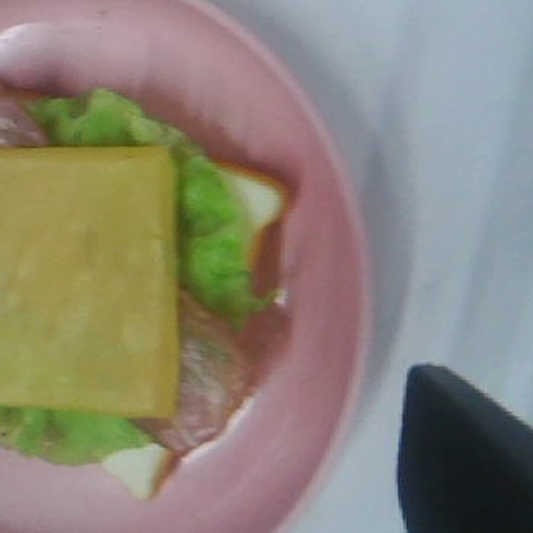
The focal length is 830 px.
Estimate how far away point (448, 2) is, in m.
0.25
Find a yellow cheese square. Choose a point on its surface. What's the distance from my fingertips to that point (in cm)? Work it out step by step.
Where the fingertips would meet: pixel (169, 437), depth ≈ 12.0 cm
Yellow cheese square: pixel (40, 264), depth ≈ 25.0 cm
Ahead = object depth - fingertip depth = 25.0 - 12.0 = 13.0 cm
Right of the fingertips ≈ -3.8 cm
Down from the fingertips ≈ -1.8 cm
Total distance = sqrt(ahead^2 + right^2 + down^2) = sqrt(13.0^2 + (-3.8)^2 + (-1.8)^2) = 13.7 cm
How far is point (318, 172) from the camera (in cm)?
24.5
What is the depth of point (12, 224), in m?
0.25
